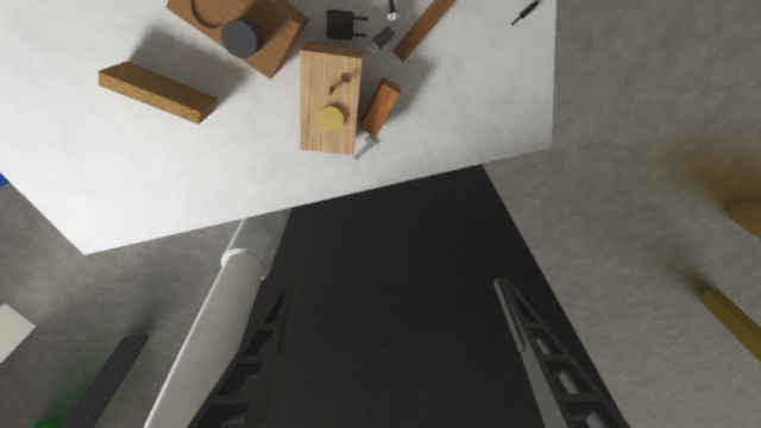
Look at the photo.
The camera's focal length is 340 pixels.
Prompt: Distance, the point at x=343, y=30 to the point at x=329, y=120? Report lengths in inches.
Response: ~4.4 inches.

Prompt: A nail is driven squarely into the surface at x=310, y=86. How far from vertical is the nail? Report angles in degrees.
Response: ~0 deg.

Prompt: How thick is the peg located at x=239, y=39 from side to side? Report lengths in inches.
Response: ~1.4 inches.

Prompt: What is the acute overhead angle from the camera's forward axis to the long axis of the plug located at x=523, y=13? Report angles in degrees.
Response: ~49 deg.

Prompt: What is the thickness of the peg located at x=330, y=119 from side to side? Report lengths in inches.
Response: ~1.3 inches.

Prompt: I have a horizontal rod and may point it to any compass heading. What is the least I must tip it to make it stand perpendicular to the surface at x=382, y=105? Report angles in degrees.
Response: ~89 deg.

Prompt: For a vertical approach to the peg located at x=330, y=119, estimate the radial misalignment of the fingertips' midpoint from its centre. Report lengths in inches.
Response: ~3.0 inches.

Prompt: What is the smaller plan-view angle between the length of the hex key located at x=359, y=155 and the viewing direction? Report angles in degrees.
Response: ~47 deg.

